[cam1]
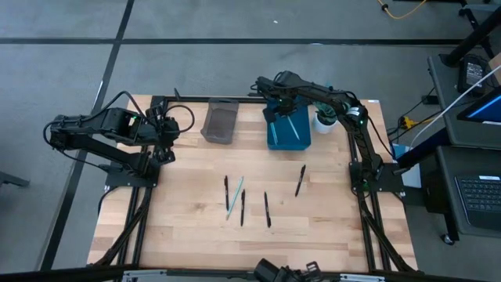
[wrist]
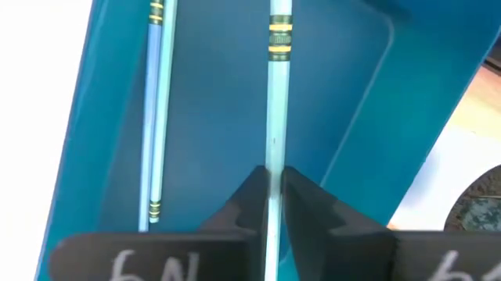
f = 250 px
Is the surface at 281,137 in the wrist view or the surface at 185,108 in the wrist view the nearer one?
the surface at 281,137 in the wrist view
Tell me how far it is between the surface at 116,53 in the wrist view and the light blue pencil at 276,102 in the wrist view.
8.7 cm
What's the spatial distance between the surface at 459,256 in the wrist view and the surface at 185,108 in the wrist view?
16.2 cm
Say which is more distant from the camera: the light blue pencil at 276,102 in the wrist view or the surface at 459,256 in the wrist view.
the light blue pencil at 276,102 in the wrist view
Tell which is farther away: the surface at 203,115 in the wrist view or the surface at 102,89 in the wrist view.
the surface at 203,115 in the wrist view
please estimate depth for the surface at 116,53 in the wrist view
12.5 cm
